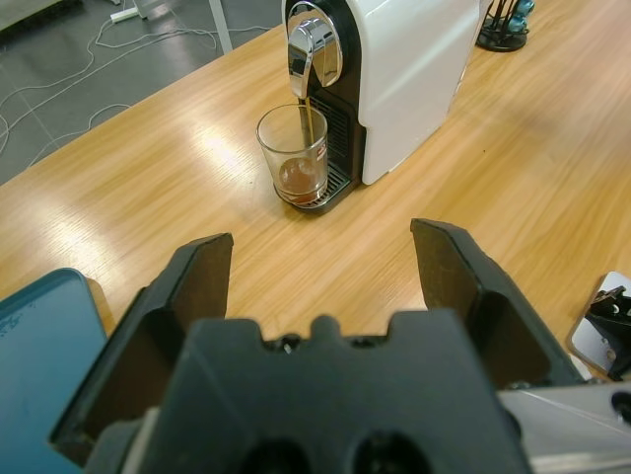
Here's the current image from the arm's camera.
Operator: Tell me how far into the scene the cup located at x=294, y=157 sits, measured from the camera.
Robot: 289mm.
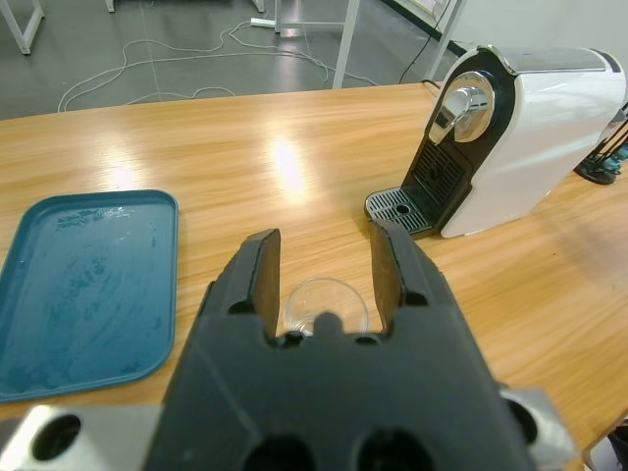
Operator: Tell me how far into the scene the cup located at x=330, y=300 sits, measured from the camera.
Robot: 338mm.
